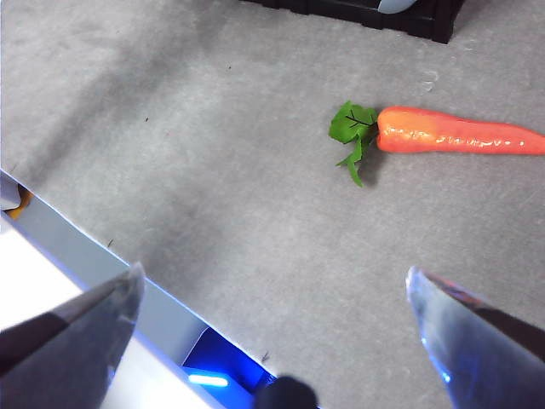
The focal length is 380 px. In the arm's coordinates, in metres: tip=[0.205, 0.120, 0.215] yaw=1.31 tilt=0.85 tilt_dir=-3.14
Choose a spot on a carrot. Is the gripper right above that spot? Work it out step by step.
Carrot: at (461, 136)
Going straight down, the gripper lands at: (347, 340)
Error right in the image: about 0.107 m
Error up in the image: about 0.153 m
Image right, in the arm's axes = (cos(yaw), sin(yaw)) = (cos(1.31), sin(1.31)) = (0.258, 0.966)
Image up, in the arm's axes = (-sin(yaw), cos(yaw)) = (-0.966, 0.258)
Move = error right * image right + error up * image up = 0.107 * (0.258, 0.966) + 0.153 * (-0.966, 0.258) = (-0.120, 0.143) m
Goal = tip + move = (0.205, 0.120) + (-0.120, 0.143) = (0.085, 0.263) m
Length of the move = sqrt((-0.120)^2 + 0.143^2) = 0.187 m
Lined up (within 0.02 m)? 0.187 >= 0.02, so no
